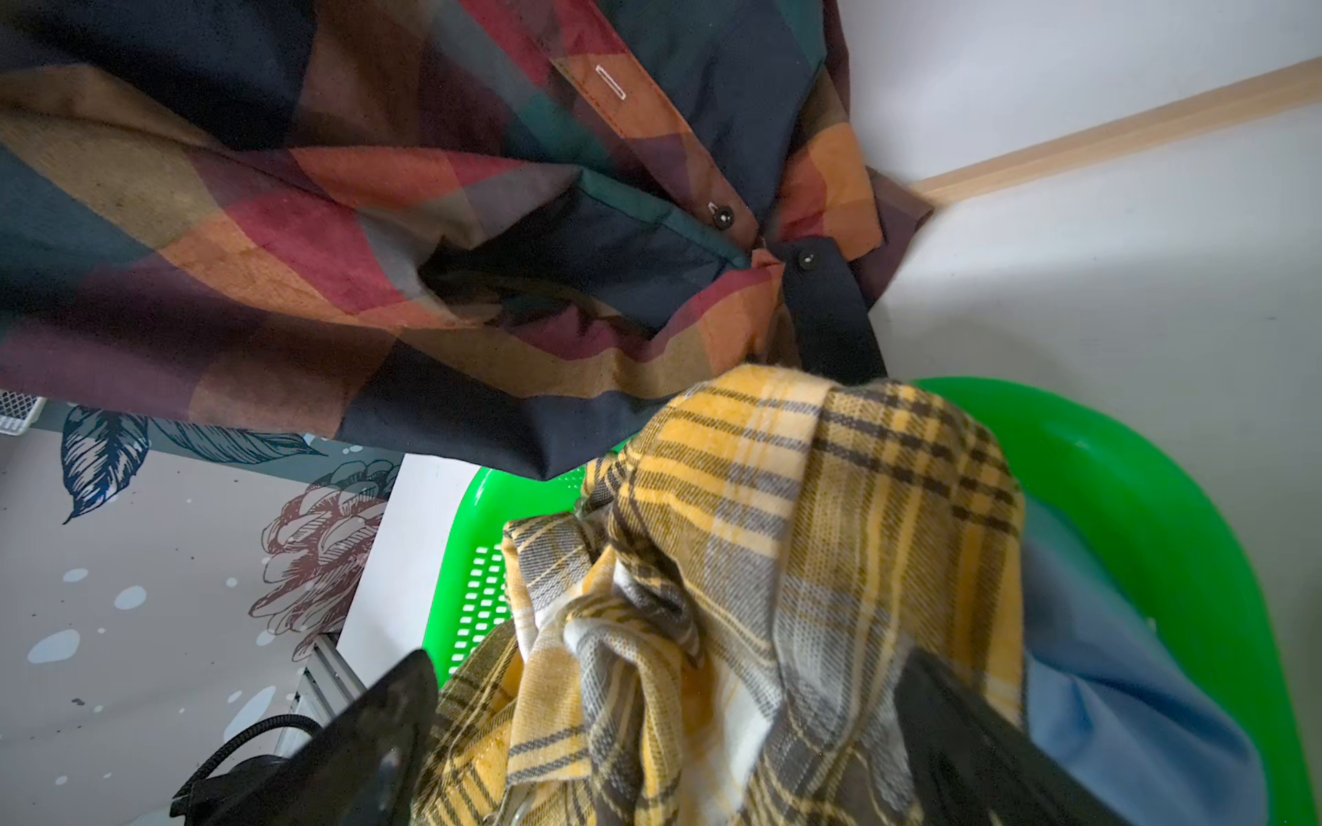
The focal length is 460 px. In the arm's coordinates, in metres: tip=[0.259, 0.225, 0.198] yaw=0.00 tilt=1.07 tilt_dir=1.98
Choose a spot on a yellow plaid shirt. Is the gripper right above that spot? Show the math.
Yellow plaid shirt: at (788, 536)
Going straight down, the gripper lands at: (778, 670)
Offset right in the picture ≈ 0.013 m
Offset up in the picture ≈ 0.032 m
Picture right, in the arm's axes = (cos(yaw), sin(yaw)) = (cos(0.00), sin(0.00)) = (1.000, 0.000)
Picture up, in the arm's axes = (-sin(yaw), cos(yaw)) = (0.000, 1.000)
Move = offset right × picture right + offset up × picture up = 0.013 × (1.000, 0.000) + 0.032 × (0.000, 1.000) = (0.013, 0.032) m
Target = tip + move = (0.259, 0.225) + (0.013, 0.032) = (0.272, 0.257) m
Length of the move = √(0.013² + 0.032²) = 0.035 m
Lined up (within 0.02 m)? 0.035 ≥ 0.02, so no
